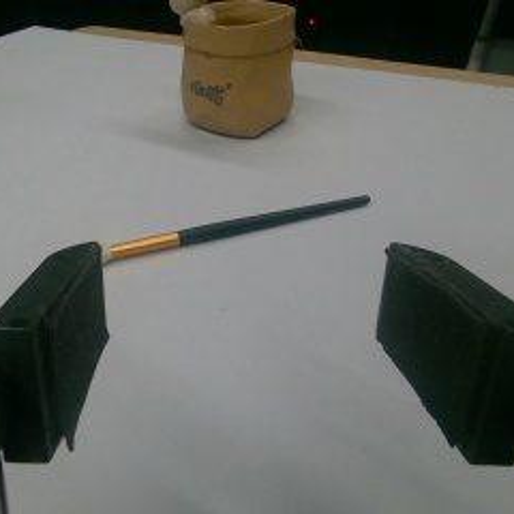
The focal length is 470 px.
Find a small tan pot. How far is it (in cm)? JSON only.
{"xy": [236, 69], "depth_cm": 30.6}
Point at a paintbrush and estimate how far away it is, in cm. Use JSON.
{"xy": [228, 230], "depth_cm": 24.8}
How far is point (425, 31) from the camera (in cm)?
158.3
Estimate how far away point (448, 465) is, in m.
0.148
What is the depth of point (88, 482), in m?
0.155
